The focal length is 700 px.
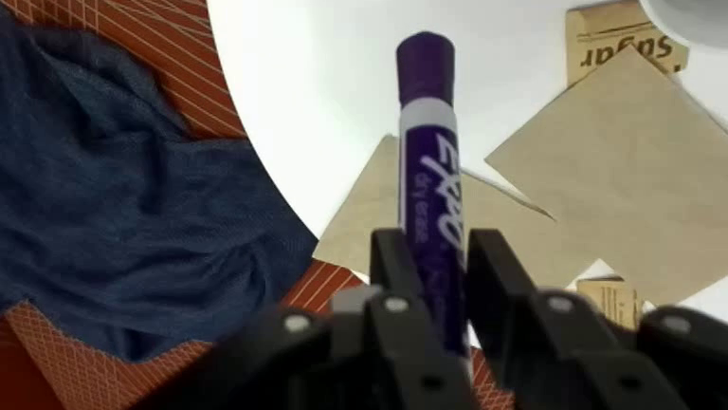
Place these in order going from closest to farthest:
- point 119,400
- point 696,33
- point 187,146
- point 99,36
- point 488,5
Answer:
point 696,33
point 488,5
point 99,36
point 187,146
point 119,400

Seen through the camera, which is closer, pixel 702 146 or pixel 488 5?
pixel 488 5

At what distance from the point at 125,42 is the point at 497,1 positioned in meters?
0.44

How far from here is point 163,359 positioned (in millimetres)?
985

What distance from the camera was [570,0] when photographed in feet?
1.26

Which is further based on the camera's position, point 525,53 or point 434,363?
point 525,53

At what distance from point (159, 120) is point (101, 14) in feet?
0.39

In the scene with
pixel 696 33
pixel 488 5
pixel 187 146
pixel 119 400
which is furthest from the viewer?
pixel 119 400

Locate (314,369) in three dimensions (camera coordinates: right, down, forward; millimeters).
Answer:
(-9, 28, 118)

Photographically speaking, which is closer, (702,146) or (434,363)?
(434,363)

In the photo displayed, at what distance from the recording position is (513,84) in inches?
16.37

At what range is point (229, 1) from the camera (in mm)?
394

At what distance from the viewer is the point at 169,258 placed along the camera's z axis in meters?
0.81

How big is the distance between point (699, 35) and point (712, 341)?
0.22 m

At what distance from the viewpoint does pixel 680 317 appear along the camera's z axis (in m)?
0.13

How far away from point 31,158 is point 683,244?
2.005 feet

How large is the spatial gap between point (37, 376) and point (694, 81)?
0.94 m

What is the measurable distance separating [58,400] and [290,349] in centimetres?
106.2

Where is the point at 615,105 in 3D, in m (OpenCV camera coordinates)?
(0.145, -0.058, 0.417)

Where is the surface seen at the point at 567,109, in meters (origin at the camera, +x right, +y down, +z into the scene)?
(0.119, -0.056, 0.421)

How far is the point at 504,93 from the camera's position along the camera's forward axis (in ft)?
1.38

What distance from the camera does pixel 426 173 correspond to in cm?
18.2

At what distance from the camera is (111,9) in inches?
26.40
